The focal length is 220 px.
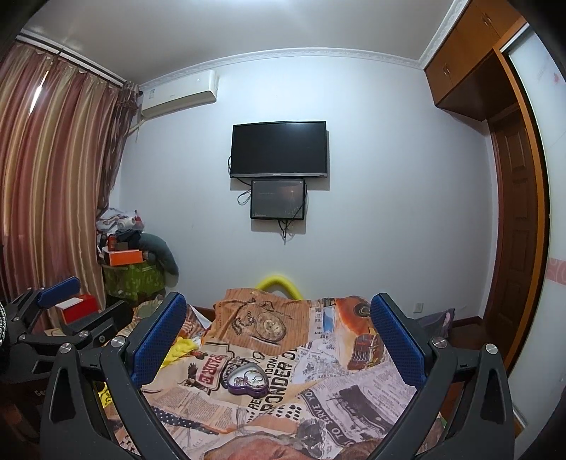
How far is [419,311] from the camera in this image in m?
1.508

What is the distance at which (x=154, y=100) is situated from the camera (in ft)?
5.243

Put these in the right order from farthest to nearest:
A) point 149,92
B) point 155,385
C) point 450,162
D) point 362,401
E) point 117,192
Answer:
point 117,192 > point 149,92 > point 450,162 > point 155,385 > point 362,401

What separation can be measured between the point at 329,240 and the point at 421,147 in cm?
110.9

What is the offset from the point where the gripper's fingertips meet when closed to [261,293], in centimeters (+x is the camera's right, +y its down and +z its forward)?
(-7.1, 23.8, 85.7)

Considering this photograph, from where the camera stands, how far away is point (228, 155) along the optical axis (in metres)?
1.662

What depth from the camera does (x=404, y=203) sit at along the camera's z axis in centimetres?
146.7

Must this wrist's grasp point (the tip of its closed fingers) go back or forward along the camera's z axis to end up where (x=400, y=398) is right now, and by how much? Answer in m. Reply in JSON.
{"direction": "forward", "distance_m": 0.194}

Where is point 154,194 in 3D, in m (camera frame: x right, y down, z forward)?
(-1.149, -0.373, 1.806)

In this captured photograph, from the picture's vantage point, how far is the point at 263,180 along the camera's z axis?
1.562 m

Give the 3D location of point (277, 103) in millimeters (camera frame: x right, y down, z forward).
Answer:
(10, -1064, 1562)

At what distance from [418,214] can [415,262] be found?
37.7 centimetres

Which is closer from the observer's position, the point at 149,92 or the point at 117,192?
the point at 149,92

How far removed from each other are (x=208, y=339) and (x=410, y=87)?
234.8 centimetres

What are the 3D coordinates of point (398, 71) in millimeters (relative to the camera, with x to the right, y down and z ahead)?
(1120, -1489, 1348)

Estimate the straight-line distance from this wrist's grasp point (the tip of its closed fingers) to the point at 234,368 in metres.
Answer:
0.510

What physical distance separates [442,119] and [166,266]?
2785mm

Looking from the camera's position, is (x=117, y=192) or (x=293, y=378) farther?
(x=117, y=192)

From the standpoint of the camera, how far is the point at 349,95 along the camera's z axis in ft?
4.795

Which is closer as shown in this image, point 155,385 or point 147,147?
point 155,385

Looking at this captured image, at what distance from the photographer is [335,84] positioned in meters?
1.470

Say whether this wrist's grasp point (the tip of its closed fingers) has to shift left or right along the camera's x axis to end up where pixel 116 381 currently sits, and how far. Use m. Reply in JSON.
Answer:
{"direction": "left", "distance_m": 0.058}

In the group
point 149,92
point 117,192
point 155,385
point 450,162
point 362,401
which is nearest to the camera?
point 362,401

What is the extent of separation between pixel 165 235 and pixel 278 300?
4.410 ft

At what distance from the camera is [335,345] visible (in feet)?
2.054

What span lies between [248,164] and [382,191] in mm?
1029

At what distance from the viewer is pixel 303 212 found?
5.038 ft
